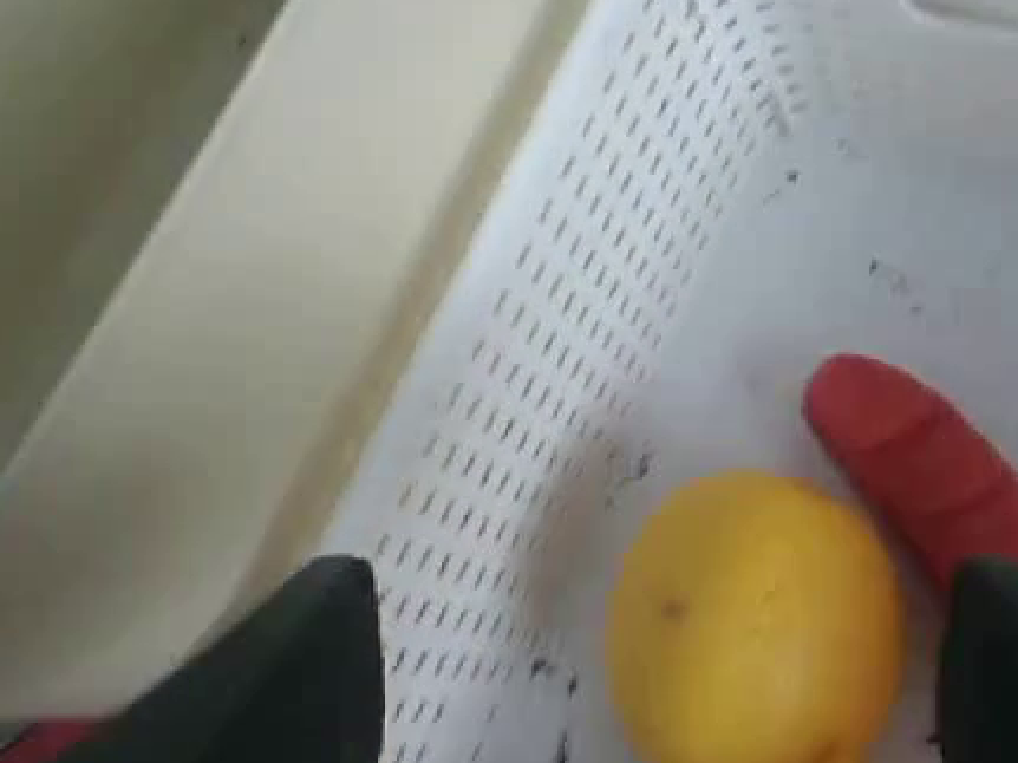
**Who's closer to the camera, the yellow lemon at [752, 648] or the red sausage?**
I'd say the yellow lemon.

**How broad is the yellow lemon at [752, 648], in cm?**
roughly 5.7 centimeters

**distance the yellow lemon at [752, 648] and the red sausage at [910, 452]
[cm]**
Looks like 5.6 centimeters.

